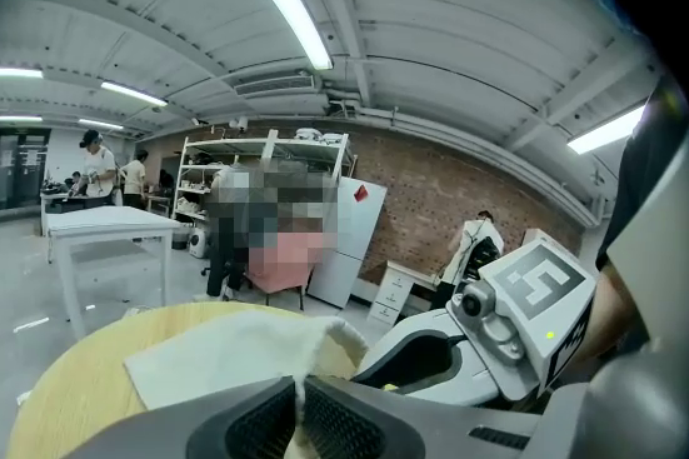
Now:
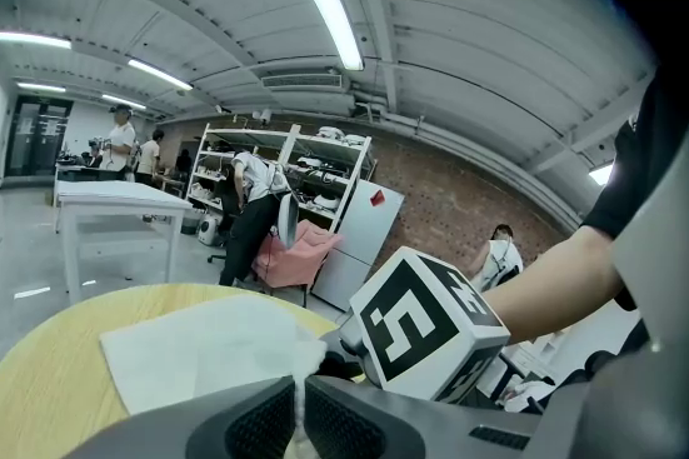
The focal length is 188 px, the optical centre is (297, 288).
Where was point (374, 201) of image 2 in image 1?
[358, 197]
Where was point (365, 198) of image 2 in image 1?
[349, 194]
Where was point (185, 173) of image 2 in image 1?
[169, 188]
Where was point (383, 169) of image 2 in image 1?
[363, 163]
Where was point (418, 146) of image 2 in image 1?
[395, 137]
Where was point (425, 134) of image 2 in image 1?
[402, 124]
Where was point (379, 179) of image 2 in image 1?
[361, 174]
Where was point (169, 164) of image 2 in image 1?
[152, 181]
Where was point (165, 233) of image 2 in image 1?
[157, 252]
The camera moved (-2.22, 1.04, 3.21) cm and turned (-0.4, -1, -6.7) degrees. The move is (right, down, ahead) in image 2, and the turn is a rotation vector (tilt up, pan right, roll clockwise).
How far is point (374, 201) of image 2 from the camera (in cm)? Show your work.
In image 1: (358, 197)
Lens distortion: too large to triangulate
Depth ~ 196.2 cm
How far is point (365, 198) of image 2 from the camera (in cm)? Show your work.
In image 1: (349, 194)
Lens distortion: too large to triangulate
Depth ~ 199.0 cm
